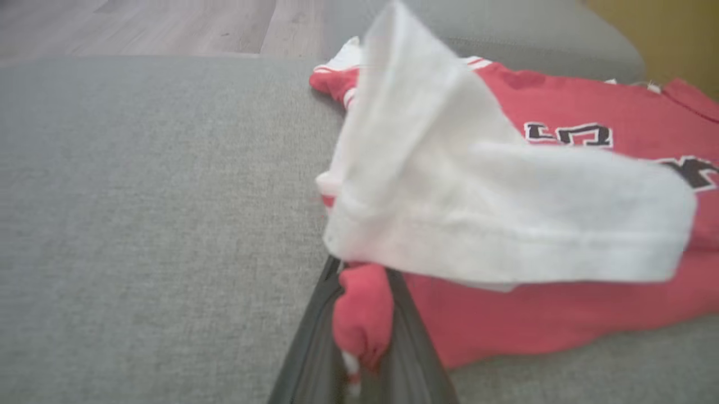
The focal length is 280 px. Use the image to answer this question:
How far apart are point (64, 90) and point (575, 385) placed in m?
0.326

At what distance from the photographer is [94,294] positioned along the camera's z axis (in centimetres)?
9.5

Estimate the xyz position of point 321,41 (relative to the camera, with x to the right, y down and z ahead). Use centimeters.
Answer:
(-14.9, -68.0, 106.4)

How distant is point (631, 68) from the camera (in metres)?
0.464

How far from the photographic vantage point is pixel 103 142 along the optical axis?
14.3 cm

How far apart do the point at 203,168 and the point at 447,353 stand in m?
0.137

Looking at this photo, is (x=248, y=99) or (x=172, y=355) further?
(x=248, y=99)

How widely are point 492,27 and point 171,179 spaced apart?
0.489m

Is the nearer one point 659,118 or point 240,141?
point 240,141

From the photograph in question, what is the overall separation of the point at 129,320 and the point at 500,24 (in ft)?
1.814

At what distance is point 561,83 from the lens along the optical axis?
0.801 ft

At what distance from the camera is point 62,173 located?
12.8cm

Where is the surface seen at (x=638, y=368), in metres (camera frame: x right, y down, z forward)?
(0.105, 0.058, 0.097)

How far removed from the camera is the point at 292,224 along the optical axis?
0.120 metres

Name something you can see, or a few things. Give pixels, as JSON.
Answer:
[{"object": "white sleeve", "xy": [478, 224]}]

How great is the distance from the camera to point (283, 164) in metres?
0.142

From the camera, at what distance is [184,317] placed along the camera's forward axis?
0.094m

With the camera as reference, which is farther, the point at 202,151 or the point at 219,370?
the point at 202,151
